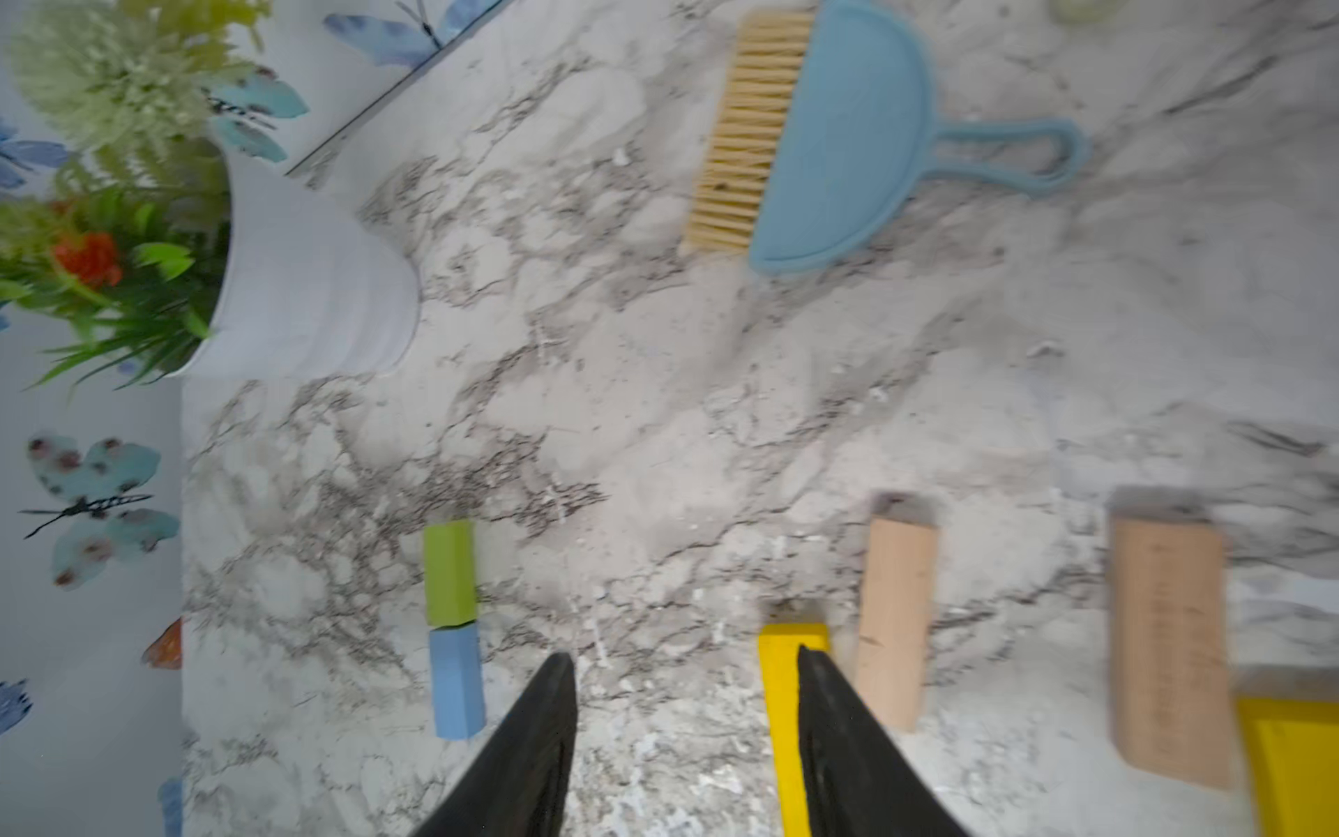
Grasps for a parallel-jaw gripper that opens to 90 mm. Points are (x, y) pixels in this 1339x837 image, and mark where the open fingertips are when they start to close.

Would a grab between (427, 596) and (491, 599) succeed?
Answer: Yes

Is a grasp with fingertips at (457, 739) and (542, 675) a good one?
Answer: No

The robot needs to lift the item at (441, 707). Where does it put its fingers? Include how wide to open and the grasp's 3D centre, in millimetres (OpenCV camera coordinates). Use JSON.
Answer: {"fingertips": [[422, 645], [498, 575]], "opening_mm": 85, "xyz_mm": [-140, 120, 305]}

